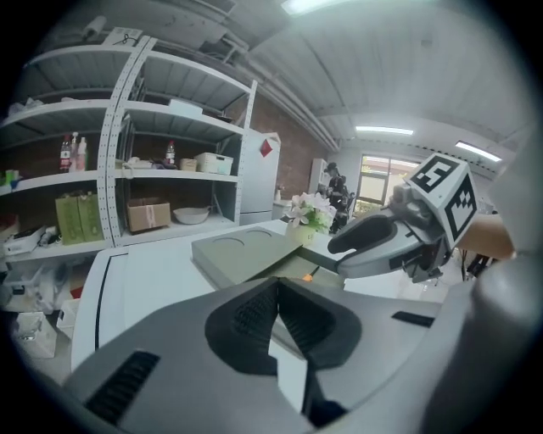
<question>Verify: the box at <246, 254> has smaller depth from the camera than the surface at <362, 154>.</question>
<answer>yes</answer>
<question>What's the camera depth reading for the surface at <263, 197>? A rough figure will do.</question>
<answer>1.5 m</answer>
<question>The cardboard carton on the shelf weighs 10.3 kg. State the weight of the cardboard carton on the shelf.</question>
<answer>The cardboard carton weighs 10.3 kg.</answer>
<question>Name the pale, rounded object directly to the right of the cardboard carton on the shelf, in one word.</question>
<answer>Bowl</answer>
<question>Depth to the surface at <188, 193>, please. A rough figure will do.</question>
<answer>1.3 m</answer>
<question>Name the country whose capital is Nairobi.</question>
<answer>Kenya</answer>
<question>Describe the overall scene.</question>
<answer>This is an indoor workspace seen through a wide-angle lens, with a gripper's dark-tipped jaws in the foreground and another gripper bearing black-and-white markers on the right. A white table holds an open grey-green case and a potted plant with pale blooms. Metal shelves with assorted items stand on the left, and a bright window is visible at the back.</answer>
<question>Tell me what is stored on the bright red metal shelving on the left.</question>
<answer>The metal shelving on the left is light grey rather than bright red, and it holds things like bottles, boxes and a bowl.</answer>
